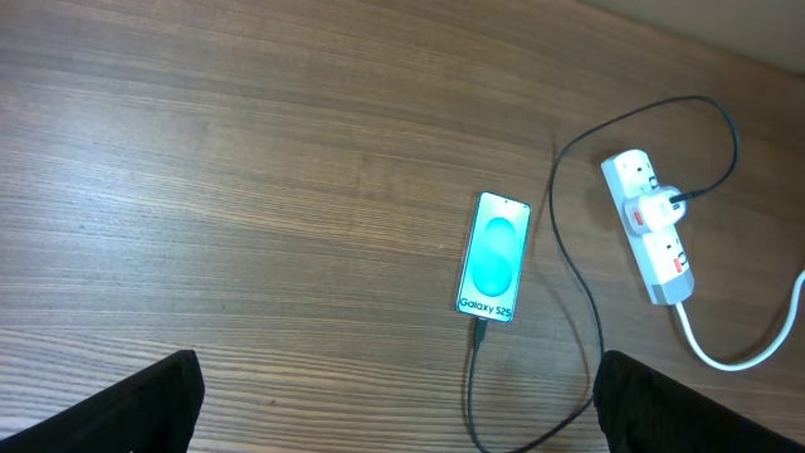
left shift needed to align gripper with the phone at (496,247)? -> Nope.
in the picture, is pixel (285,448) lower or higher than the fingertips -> Lower.
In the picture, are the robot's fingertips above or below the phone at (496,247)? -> Below.
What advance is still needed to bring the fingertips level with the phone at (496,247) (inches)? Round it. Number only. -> 14
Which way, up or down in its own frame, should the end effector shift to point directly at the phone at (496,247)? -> down
